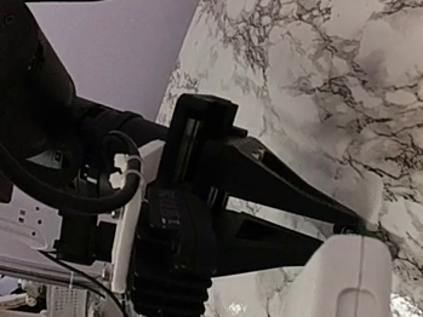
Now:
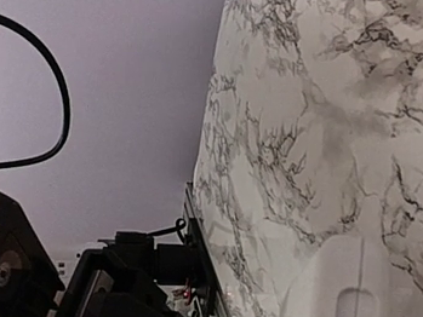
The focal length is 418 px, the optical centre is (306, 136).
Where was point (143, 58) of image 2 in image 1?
[112, 40]
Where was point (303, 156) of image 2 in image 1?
hidden
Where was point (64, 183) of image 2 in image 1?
hidden
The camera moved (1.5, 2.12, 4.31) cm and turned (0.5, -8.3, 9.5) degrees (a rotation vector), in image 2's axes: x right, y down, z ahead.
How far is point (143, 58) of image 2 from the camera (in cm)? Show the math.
Same point in image 1: (112, 40)
Lens distortion: too large to triangulate
Estimated depth ≈ 67.2 cm
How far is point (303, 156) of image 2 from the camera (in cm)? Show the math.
Same point in image 1: hidden, so can't triangulate
Estimated depth ≈ 29.5 cm
